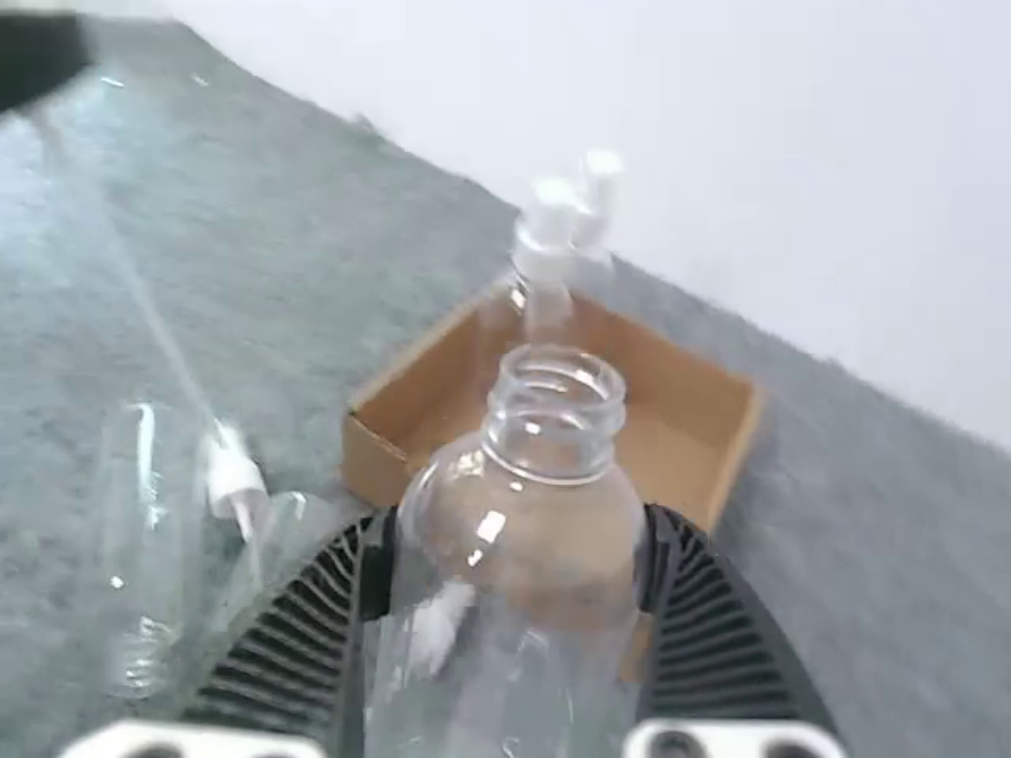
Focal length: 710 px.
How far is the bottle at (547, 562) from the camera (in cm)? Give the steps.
Real span ≈ 4.0 cm
Endpoints: (396, 541), (634, 575)
Apparent span = √((634 − 396)² + (575 − 541)²) = 240 px
Depth = focal length × real span ÷ apparent span = 710 × 4.0 ÷ 240 = 11.8 cm
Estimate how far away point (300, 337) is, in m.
0.39
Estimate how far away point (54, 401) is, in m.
0.33
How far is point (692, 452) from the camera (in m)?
0.39
